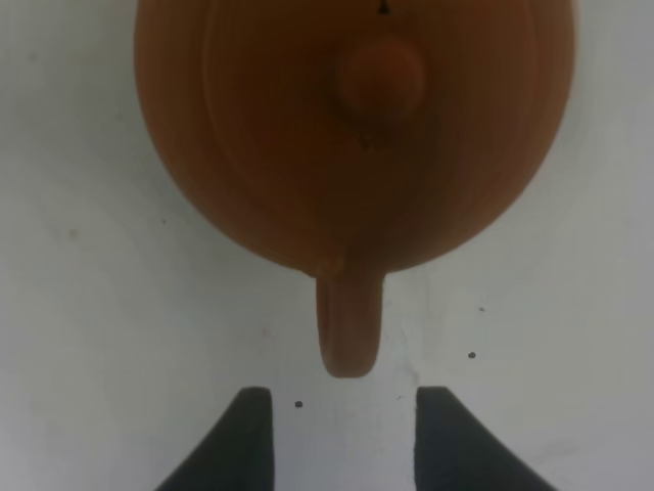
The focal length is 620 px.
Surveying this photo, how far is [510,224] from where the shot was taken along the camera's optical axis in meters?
0.184

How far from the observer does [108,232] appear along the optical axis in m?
0.196

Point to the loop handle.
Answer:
[348, 327]

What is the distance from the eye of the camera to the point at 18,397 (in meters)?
0.223

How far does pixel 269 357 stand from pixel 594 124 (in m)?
0.122

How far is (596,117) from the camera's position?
0.560ft

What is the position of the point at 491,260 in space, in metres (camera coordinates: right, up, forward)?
(0.050, -0.005, 0.189)

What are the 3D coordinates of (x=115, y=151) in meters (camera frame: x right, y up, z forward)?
(-0.062, 0.027, 0.186)

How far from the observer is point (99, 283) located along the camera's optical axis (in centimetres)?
20.3

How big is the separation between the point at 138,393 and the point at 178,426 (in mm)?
18

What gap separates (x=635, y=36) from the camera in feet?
0.534

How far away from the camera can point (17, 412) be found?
226 mm

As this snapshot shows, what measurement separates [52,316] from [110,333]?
20mm

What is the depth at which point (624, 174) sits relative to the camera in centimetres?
17.7

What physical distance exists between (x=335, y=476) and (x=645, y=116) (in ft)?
0.508
